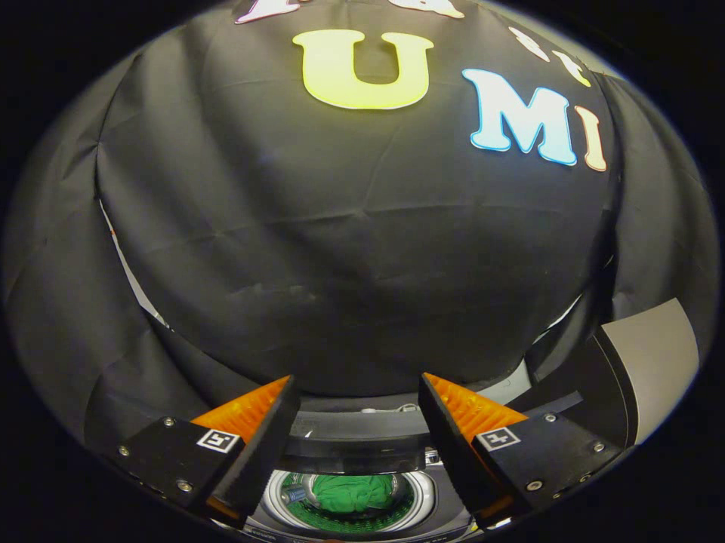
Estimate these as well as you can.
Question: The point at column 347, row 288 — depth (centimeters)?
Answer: 63.7 cm

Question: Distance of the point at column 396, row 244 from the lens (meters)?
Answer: 0.594 m

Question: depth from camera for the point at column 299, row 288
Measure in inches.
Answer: 23.9 in

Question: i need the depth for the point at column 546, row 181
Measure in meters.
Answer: 0.520 m

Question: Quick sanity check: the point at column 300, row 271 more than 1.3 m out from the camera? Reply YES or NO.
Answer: NO

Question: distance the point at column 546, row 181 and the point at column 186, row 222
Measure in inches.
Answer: 36.4 in

